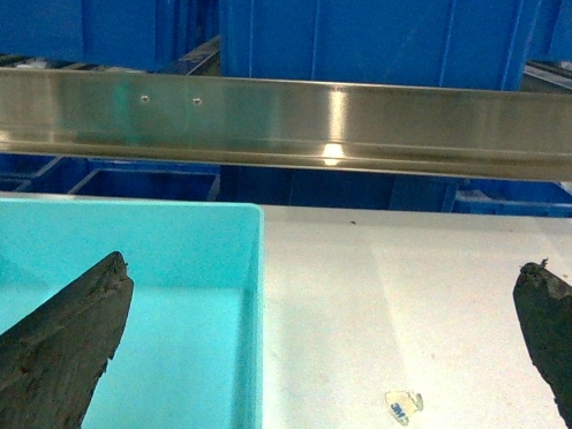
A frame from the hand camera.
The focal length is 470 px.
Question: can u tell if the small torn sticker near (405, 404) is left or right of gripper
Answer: From what I can see, right.

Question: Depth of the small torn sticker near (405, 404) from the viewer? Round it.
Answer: I'd say 37 cm.

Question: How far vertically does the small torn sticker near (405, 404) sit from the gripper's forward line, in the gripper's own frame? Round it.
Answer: Jog 28 cm down.

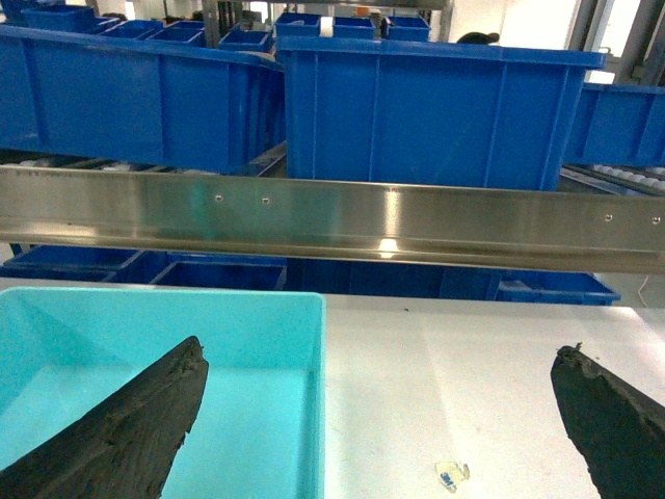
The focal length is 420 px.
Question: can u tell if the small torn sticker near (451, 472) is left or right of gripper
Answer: From what I can see, right.

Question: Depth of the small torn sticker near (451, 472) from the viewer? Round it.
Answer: I'd say 37 cm.

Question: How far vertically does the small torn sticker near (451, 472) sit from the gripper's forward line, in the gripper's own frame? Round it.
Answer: Jog 28 cm down.

